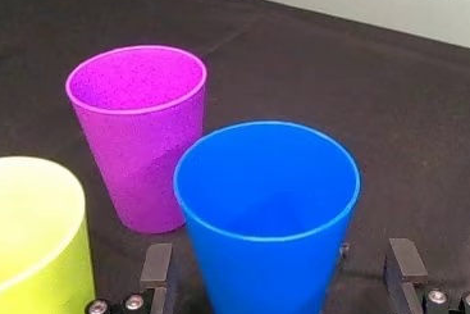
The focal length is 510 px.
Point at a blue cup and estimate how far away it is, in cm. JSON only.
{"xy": [267, 191], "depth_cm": 21.6}
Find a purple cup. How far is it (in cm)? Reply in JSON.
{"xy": [136, 98], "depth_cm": 26.6}
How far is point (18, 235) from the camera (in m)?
0.191
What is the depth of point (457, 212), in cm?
27.5
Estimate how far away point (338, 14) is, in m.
0.787
